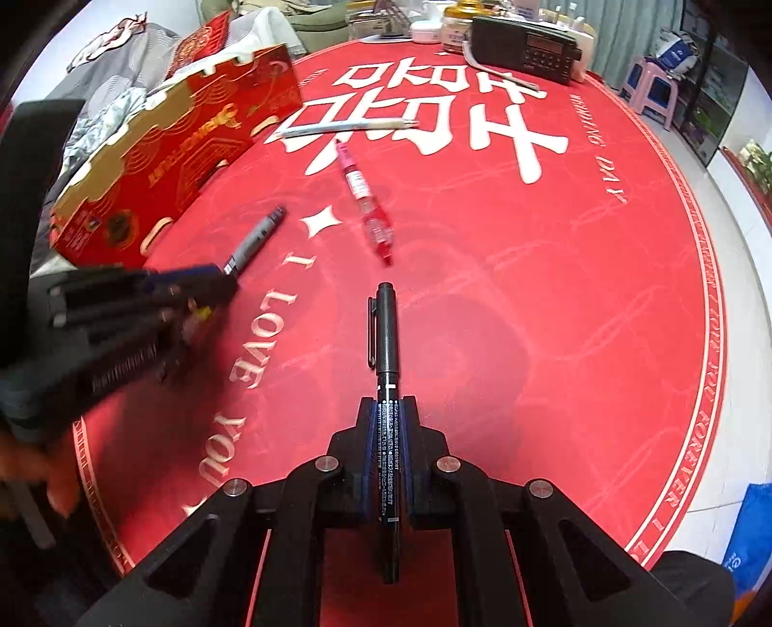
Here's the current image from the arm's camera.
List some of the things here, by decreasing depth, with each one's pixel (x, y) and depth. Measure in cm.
- white pen: [385, 123]; 21.4 cm
- red pen: [377, 224]; 16.5 cm

